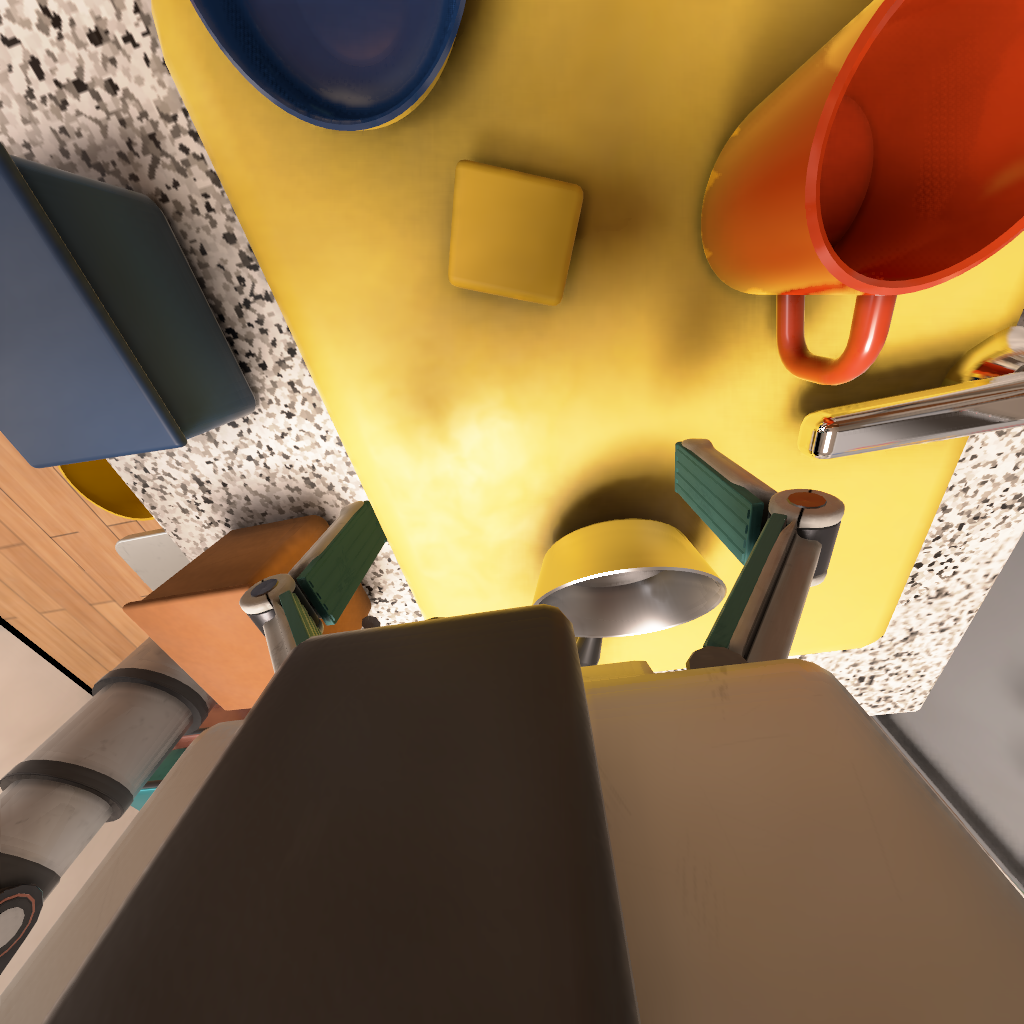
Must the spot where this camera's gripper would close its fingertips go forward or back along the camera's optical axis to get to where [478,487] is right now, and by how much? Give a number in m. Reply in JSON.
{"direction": "forward", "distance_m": 0.075}

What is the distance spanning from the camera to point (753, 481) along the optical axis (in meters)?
0.117

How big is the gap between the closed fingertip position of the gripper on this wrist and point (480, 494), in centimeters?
8.2

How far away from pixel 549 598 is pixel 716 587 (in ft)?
0.353

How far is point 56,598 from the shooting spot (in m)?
1.541

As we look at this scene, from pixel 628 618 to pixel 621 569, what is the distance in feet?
0.374

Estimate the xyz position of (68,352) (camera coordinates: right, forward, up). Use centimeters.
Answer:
(-20.7, 16.7, 7.4)

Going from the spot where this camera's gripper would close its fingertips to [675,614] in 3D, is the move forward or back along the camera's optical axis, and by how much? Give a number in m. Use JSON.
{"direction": "forward", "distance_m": 0.086}

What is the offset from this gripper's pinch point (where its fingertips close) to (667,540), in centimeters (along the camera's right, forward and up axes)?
(8.3, 2.7, -2.4)

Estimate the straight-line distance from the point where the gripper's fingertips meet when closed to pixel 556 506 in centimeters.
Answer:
8.6

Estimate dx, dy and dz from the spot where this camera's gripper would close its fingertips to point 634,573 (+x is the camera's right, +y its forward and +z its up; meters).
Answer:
(0.088, 0.096, -0.055)

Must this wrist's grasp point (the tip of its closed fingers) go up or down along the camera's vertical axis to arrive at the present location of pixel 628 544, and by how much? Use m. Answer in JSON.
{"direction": "down", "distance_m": 0.026}

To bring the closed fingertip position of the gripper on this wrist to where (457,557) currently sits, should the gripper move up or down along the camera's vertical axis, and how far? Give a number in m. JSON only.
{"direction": "down", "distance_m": 0.044}

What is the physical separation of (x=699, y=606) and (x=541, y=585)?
0.113m

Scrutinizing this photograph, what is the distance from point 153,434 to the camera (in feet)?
0.610

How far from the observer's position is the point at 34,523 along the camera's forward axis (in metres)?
1.349

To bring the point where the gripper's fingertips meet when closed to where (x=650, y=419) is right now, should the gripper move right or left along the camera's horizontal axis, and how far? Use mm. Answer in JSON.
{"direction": "right", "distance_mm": 82}

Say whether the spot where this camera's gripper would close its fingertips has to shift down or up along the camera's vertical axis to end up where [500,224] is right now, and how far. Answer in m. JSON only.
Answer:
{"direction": "up", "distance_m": 0.116}

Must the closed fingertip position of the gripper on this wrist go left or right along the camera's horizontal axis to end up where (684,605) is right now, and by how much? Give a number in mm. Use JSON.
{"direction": "right", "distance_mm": 118}

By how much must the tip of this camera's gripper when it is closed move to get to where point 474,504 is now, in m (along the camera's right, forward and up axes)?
(-0.030, 0.082, -0.003)
